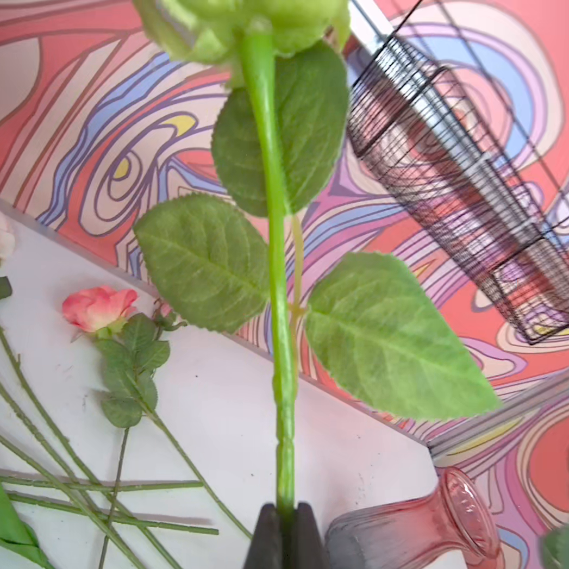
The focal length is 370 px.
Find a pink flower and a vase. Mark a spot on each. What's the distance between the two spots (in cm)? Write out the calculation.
Pink flower: pixel (98, 306), depth ~ 44.5 cm
Vase: pixel (384, 542), depth ~ 47.7 cm
Difference across the image ~ 45.8 cm
Depth difference = 47.7 - 44.5 = 3.2 cm
Total distance = sqrt(difference across the image**2 + depth difference**2) = sqrt(45.8**2 + 3.2**2) = 45.9 cm
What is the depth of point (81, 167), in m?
0.50
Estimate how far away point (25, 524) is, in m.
0.32
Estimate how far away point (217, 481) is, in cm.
48.0
